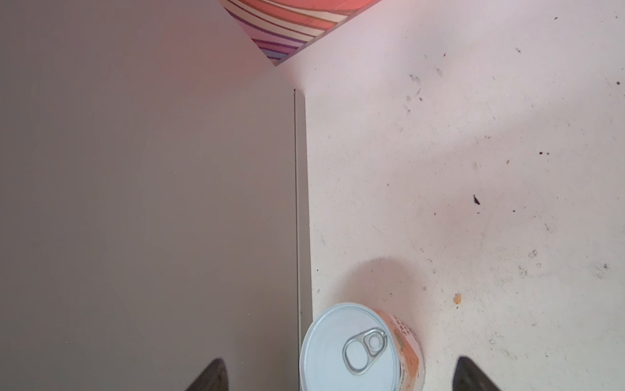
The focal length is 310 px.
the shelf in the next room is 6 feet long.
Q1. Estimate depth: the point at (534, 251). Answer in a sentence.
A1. Its depth is about 22cm.

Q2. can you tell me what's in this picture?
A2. a can with a pull tab sits beside a plain grey panel on a speckled, whitish surface, with part of something colorful and striped at the top.

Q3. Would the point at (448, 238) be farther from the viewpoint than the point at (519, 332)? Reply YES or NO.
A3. YES

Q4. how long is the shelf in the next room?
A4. 6 feet

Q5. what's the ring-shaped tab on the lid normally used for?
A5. pulling the lid open

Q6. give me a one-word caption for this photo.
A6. can

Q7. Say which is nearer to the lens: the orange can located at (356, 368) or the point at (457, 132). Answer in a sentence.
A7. It looks like the orange can located at (356, 368) is nearer.

